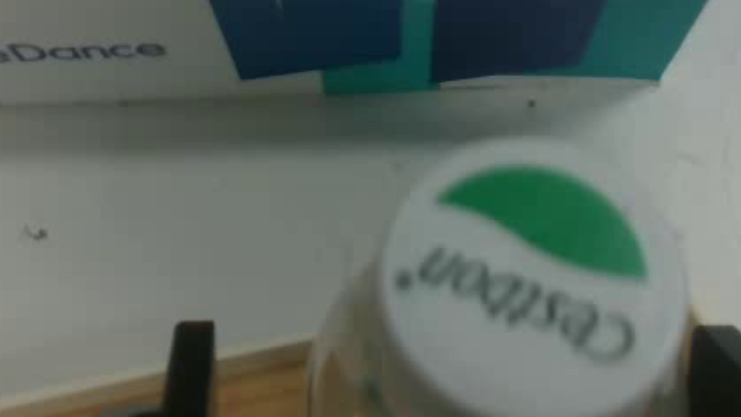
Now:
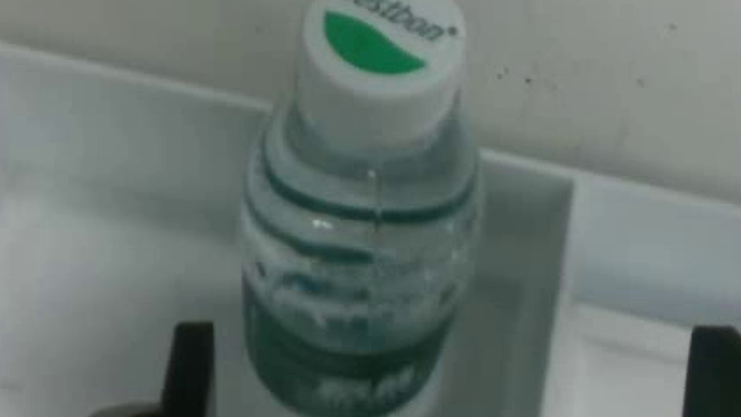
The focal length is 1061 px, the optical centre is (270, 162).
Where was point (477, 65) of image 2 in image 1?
out of view
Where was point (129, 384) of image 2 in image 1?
out of view
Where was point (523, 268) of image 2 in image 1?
out of view
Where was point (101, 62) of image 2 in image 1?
out of view
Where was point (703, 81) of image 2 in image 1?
out of view
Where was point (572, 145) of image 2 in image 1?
out of view
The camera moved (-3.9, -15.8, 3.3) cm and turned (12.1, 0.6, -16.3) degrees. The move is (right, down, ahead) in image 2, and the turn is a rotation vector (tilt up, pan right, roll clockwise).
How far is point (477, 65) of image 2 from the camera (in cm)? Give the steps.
In image 1: out of view, so can't triangulate
Estimated depth ≈ 42.7 cm
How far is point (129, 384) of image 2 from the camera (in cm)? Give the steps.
In image 1: out of view, so can't triangulate
Estimated depth ≈ 35.7 cm
